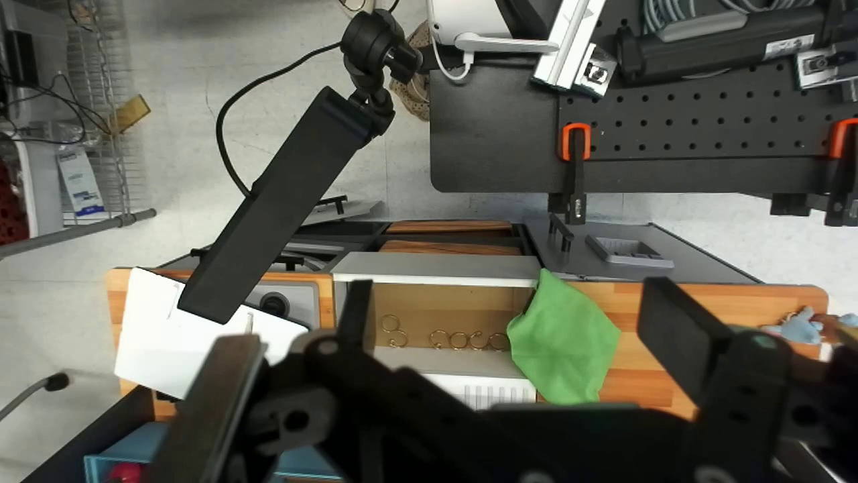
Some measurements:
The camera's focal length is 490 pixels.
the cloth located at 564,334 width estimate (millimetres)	160
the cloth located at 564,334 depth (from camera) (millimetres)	757
